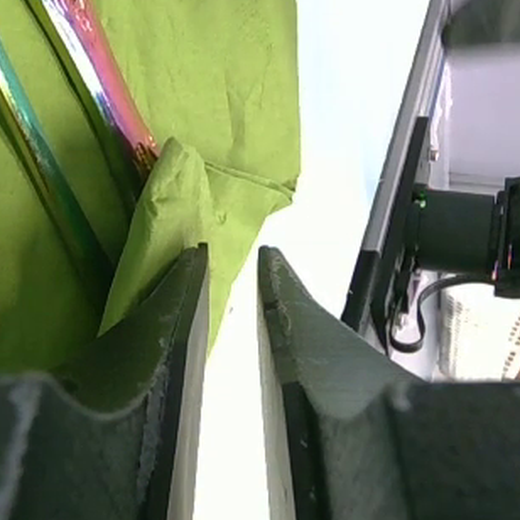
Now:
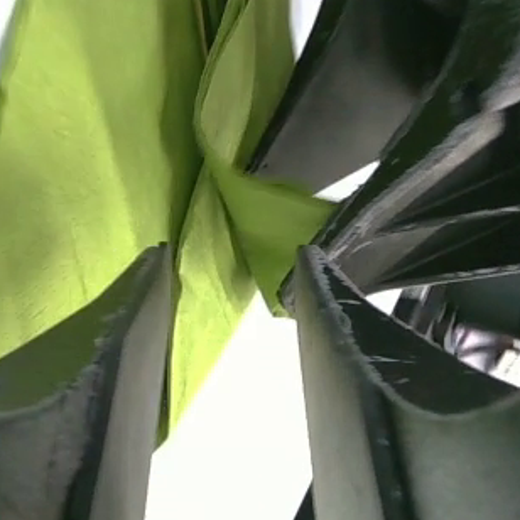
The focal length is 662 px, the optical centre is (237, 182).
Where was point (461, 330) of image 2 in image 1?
[422, 274]
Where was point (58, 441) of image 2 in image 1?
on the gripper
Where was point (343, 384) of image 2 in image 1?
on the gripper
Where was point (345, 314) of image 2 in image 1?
on the gripper
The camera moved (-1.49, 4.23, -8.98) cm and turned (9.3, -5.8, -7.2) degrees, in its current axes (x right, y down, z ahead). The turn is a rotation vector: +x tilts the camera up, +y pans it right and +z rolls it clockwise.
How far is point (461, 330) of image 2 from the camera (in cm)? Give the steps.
Same point in image 1: (422, 274)
Lens distortion: small
Corrected for the turn = (422, 274) rotated by (-9.3, 5.8, 7.2) degrees = (485, 421)
Disparity in y = 421 - 330 = 91 px
Pixels from centre = 421 - 182 = 239 px
Depth = (focal length × move down - pixels from centre × move ahead) / disparity = (662 × 4.23 - 239 × (-8.98)) / 91 = (2800.26 - (-2146.22)) / 91 = 4946.48 / 91 = 54.4 cm
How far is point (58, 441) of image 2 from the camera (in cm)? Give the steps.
Same point in image 1: it moves with the camera, so can't triangulate
Estimated depth ≈ 6.1 cm
